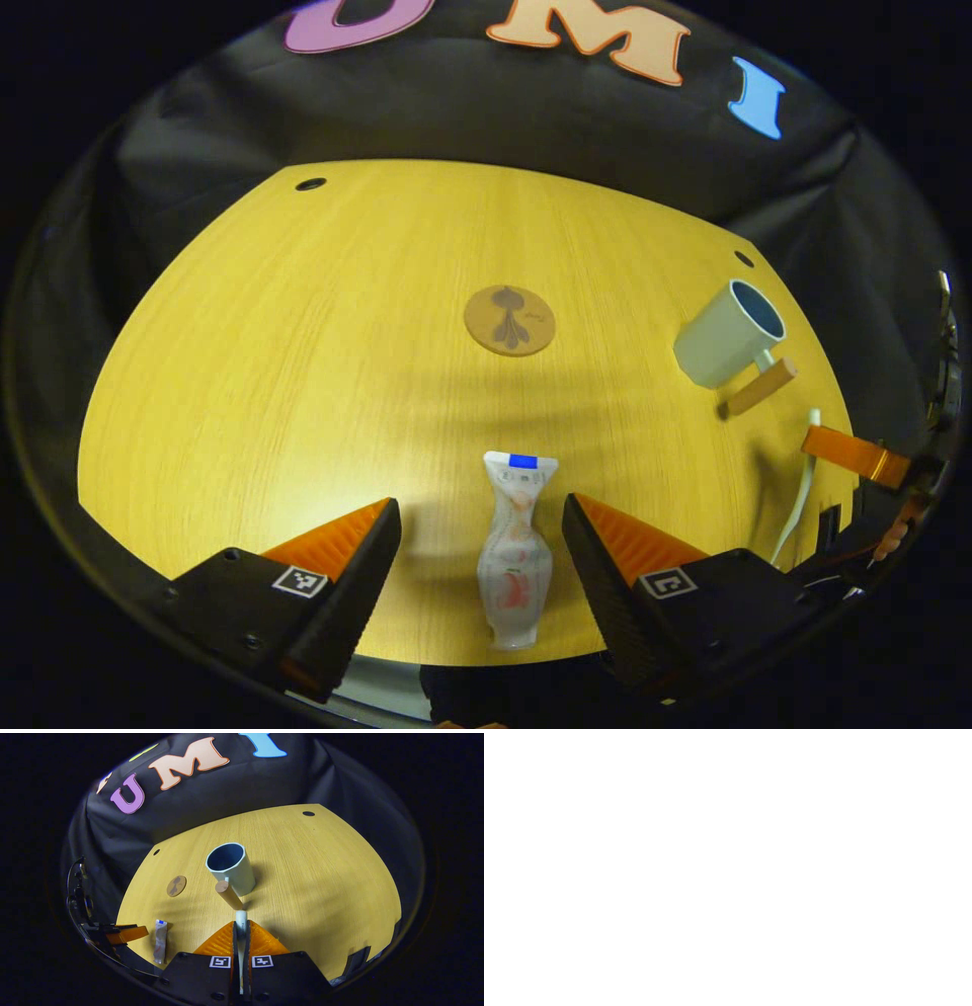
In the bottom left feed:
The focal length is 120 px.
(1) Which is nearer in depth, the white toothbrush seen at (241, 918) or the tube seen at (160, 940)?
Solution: the white toothbrush
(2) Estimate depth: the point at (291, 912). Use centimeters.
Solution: about 20.9 centimeters
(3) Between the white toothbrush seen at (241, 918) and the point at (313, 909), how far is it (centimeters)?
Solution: about 15.3 centimeters
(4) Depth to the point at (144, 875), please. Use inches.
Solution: about 19.1 inches
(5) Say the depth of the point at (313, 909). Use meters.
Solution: about 0.196 meters
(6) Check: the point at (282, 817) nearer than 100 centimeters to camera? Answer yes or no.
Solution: yes
